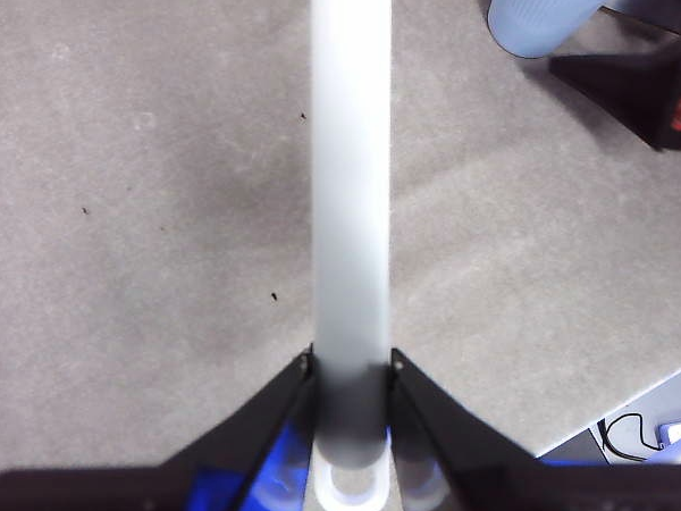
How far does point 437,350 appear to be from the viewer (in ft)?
1.001

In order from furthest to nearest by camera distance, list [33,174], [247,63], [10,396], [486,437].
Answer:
1. [247,63]
2. [33,174]
3. [10,396]
4. [486,437]

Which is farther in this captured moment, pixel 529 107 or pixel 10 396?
pixel 529 107

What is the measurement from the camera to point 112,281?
300mm

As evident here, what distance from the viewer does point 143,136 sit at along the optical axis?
1.066 ft

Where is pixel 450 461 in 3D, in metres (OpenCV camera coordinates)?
(0.017, 0.032, 0.079)

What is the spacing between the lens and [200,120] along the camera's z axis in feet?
1.084

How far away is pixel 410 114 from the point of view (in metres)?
0.345

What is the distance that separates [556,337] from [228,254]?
0.205m

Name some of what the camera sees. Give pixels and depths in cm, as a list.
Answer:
- cup brush (351, 193): 11.0 cm

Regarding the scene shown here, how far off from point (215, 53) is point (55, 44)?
10.1 centimetres

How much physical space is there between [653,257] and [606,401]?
10.0 cm

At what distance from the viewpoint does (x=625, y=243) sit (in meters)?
0.333

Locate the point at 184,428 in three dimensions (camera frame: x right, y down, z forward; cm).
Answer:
(-8.5, 9.5, 28.3)

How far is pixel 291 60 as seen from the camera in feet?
1.138

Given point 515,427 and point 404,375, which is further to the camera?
point 515,427

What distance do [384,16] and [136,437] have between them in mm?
256

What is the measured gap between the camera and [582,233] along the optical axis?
33.2 centimetres
